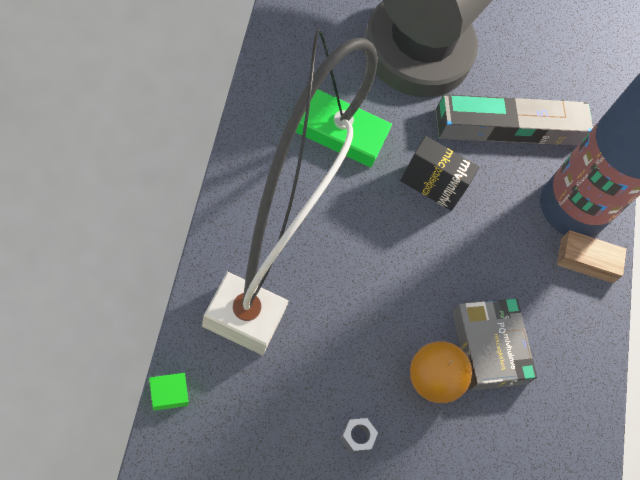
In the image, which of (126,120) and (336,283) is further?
(126,120)

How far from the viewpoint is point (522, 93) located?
117.7 centimetres

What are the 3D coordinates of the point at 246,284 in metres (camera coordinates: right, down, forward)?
(-0.075, 0.045, 0.934)

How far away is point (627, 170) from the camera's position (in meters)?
0.954

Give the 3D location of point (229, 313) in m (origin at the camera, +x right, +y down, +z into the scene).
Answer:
(-0.094, 0.076, 0.950)

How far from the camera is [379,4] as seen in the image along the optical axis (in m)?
1.155

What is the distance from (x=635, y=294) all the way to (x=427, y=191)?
1093mm

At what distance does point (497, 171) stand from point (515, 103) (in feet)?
0.284

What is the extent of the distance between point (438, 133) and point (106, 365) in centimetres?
90.8

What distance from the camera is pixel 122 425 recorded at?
170.5cm

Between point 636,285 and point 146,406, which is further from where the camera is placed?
point 636,285

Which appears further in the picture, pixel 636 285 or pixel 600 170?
pixel 636 285

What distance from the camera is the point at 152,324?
1.793 meters

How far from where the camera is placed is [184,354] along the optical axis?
96.4 cm

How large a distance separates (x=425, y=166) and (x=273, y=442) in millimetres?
351

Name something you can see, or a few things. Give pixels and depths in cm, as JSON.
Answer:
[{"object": "block", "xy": [168, 391], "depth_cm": 92.8}]

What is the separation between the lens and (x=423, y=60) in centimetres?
112.4

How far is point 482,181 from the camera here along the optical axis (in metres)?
1.112
